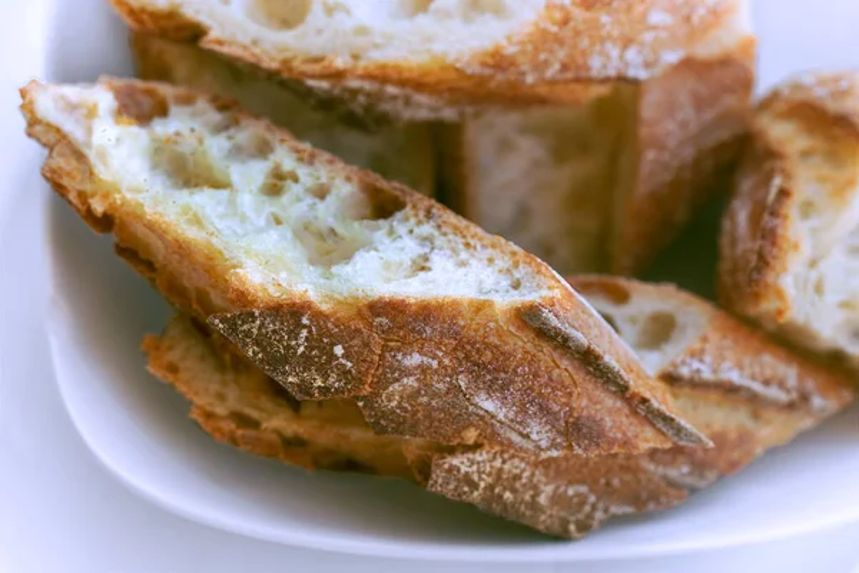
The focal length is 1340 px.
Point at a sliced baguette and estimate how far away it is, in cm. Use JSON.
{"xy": [517, 483], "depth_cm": 21.7}
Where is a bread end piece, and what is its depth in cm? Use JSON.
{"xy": [344, 292], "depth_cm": 19.8}
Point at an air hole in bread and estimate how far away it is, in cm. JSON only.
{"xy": [188, 164], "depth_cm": 21.1}
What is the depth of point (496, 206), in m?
0.26
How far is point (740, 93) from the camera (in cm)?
25.8
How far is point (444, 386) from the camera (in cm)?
20.3
